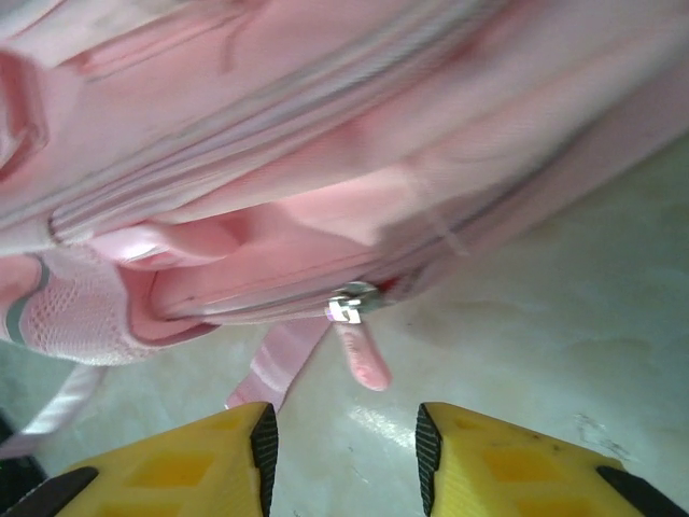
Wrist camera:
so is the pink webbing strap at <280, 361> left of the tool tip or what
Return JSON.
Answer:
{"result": true}
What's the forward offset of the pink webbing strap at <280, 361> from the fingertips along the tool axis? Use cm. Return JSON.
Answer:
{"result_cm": 9.0}
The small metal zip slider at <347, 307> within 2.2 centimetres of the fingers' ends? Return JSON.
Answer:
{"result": false}
